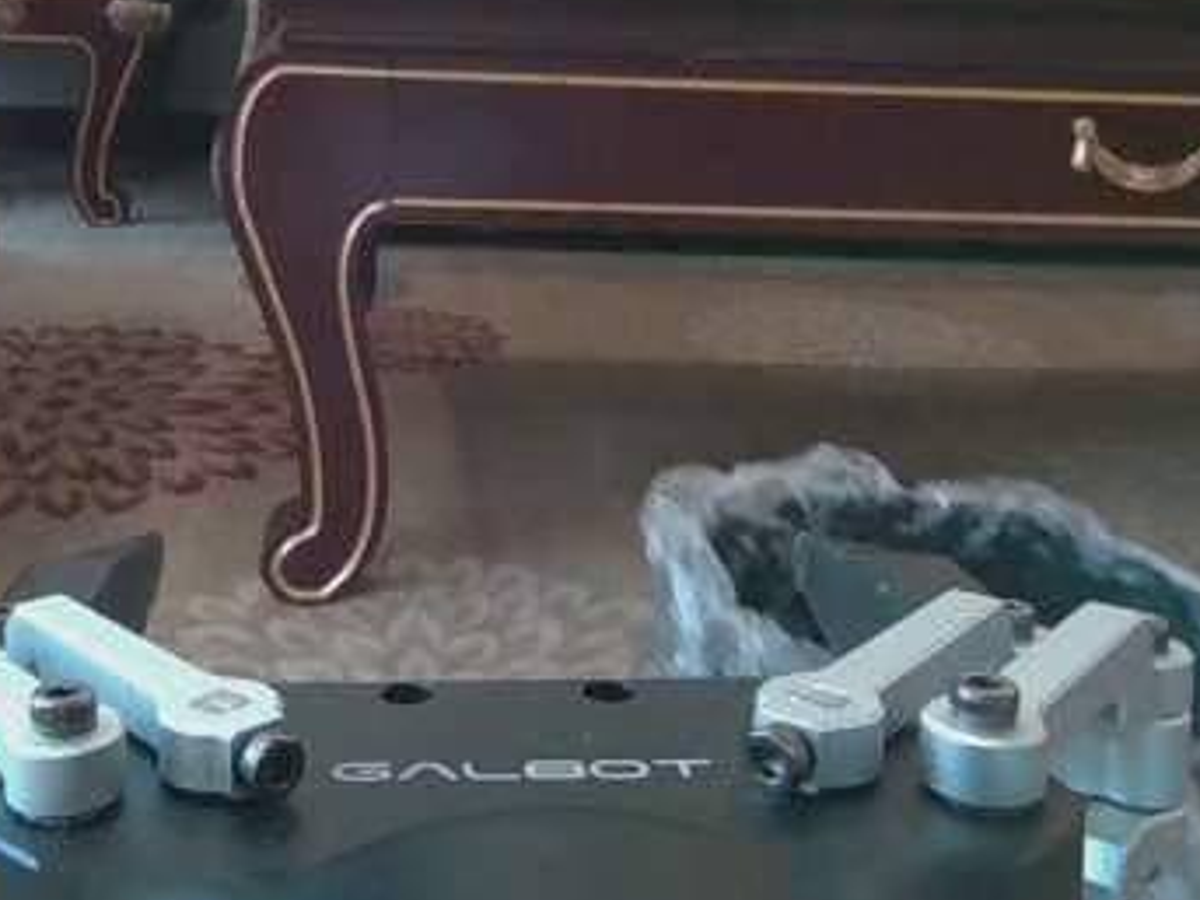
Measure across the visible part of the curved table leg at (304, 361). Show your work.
True size ≈ 40.1 cm
Opposite edges: (299, 78), (310, 600)
Size in the image = √((310 - 299)² + (600 - 78)²) = 522 px
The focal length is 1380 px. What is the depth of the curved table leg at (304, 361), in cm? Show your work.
Distance = focal length · true size / size in the image = 1380 · 40.1 / 522 = 106.0 cm
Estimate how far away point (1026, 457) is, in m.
1.421
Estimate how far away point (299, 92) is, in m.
0.976
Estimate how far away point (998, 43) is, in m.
0.984
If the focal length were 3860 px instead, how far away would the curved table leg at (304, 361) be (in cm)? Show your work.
Distance = focal length · true size / size in the image = 3860 · 40.1 / 522 = 296.5 cm
